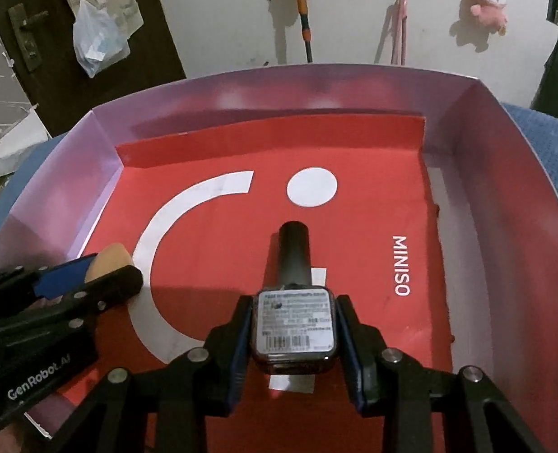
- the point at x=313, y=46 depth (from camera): 101.0 centimeters.
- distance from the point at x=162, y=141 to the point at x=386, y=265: 19.2 centimeters.
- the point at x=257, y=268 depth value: 15.2 centimeters.
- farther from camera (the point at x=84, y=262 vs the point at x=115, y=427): The point at x=84, y=262.
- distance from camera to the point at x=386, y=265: 13.5 centimeters.
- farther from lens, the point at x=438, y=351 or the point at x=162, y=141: The point at x=162, y=141.
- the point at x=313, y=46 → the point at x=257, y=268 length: 118.7 centimeters.
